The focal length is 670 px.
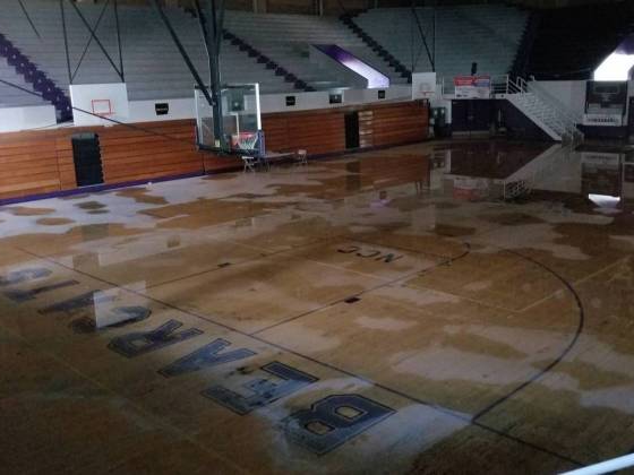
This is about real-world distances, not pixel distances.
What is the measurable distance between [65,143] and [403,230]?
27.6 ft

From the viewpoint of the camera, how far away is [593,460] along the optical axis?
4133 millimetres

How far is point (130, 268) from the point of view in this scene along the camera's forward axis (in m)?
8.86

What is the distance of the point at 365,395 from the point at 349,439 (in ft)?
2.10

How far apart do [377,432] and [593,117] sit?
2077 centimetres

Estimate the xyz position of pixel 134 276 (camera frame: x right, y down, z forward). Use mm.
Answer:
(-2313, 494, 8484)

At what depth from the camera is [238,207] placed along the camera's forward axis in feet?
41.8

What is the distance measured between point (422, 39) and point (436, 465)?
22768 millimetres

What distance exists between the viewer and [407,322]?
21.6 ft

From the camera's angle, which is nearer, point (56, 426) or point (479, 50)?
point (56, 426)

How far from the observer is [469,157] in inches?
726

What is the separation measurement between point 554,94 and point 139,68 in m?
14.3

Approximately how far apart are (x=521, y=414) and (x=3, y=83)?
50.0 ft

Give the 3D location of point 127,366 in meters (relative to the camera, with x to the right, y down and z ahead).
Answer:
(-1.65, 1.13, 5.83)

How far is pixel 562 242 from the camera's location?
934 centimetres

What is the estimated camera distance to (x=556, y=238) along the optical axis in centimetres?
960

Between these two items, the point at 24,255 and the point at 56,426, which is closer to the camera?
the point at 56,426

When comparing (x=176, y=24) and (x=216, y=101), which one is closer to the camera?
(x=216, y=101)

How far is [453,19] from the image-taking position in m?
28.2

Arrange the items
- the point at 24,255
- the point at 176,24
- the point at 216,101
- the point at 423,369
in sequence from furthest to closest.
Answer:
the point at 176,24 > the point at 216,101 > the point at 24,255 > the point at 423,369

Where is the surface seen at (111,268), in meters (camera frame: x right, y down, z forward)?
(-2.72, 0.41, 8.89)

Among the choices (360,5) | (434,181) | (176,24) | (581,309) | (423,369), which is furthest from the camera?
(360,5)

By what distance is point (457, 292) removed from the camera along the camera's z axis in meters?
7.40
